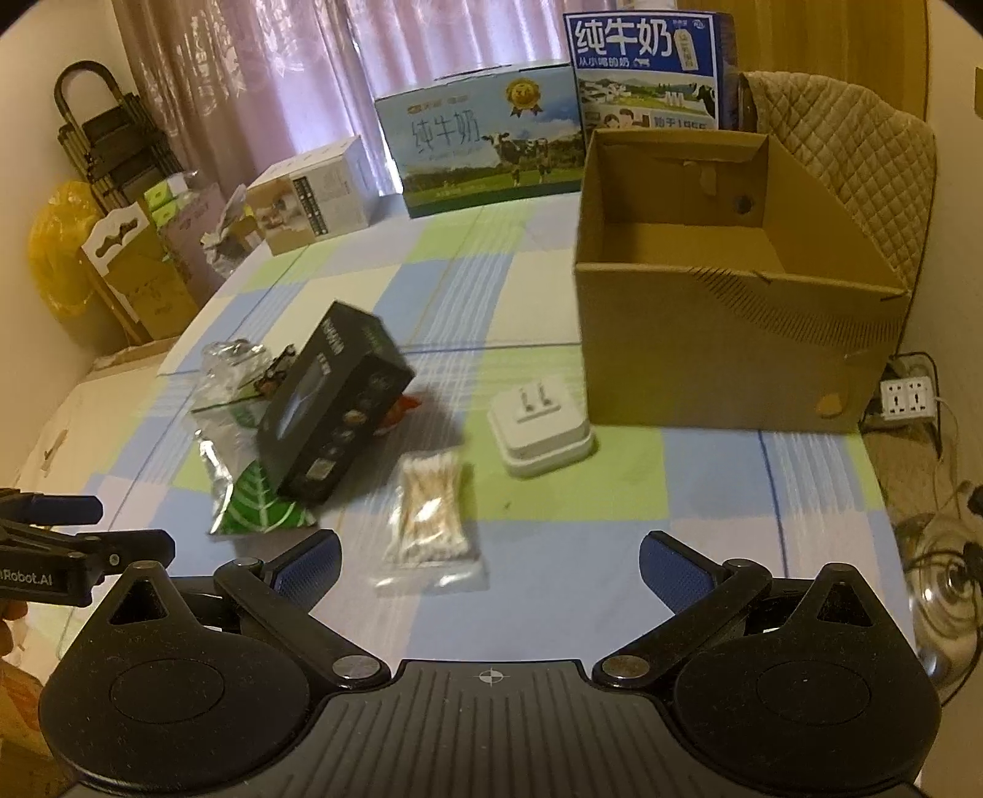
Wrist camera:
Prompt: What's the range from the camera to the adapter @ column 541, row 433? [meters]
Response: 0.30 meters

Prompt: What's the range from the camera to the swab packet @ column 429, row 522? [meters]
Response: 0.29 meters

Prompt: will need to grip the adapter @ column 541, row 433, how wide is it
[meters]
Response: 0.06 meters

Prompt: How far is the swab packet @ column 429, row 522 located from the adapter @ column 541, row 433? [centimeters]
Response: 9 centimeters

